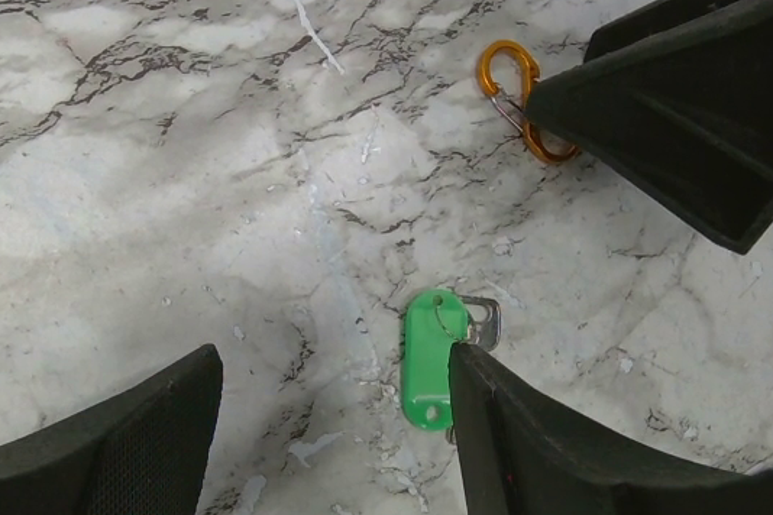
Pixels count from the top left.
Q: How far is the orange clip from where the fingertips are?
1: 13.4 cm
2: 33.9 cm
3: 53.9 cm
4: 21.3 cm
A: 1
